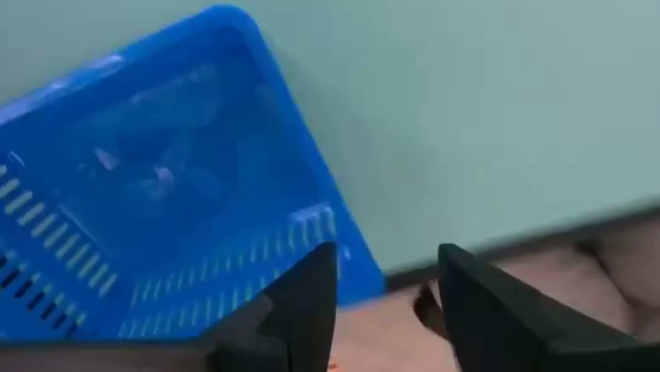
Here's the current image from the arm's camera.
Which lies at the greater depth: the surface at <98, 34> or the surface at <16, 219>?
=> The surface at <16, 219> sits farther back.
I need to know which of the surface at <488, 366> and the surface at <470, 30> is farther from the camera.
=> The surface at <470, 30> is deeper.
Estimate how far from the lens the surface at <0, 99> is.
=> The depth is 7.4 inches.
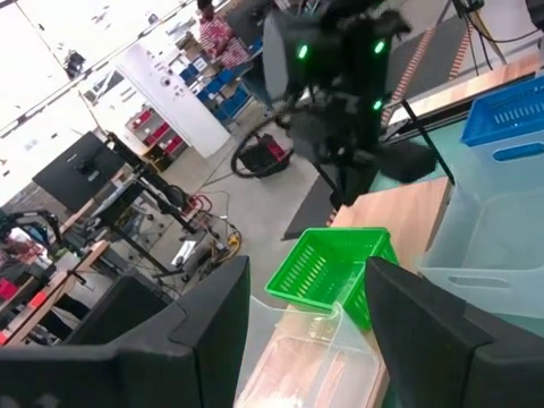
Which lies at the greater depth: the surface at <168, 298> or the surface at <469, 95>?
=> The surface at <168, 298> sits farther back.
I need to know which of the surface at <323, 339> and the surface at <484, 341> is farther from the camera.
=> The surface at <323, 339> is deeper.
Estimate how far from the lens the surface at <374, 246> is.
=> The depth is 18.3 inches.
